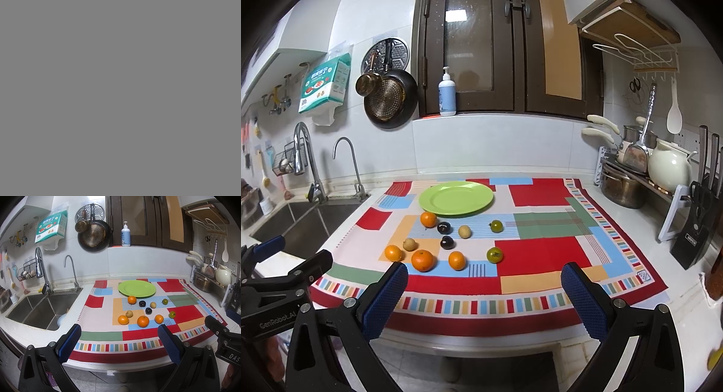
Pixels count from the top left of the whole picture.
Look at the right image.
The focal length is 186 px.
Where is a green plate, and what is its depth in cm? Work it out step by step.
Pixel: (456, 197)
Opposite edges: (418, 199), (493, 197)
Apparent size = sqrt((493 - 418)**2 + (199 - 197)**2) = 75 px
Real size ~ 22.1 cm
Depth = focal length * real size / apparent size = 186 * 22.1 / 75 = 54.8 cm
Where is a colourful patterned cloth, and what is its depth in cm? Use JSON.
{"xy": [542, 259], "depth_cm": 33.2}
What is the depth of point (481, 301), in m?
0.254
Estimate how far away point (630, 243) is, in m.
0.347
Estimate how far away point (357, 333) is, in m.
0.045
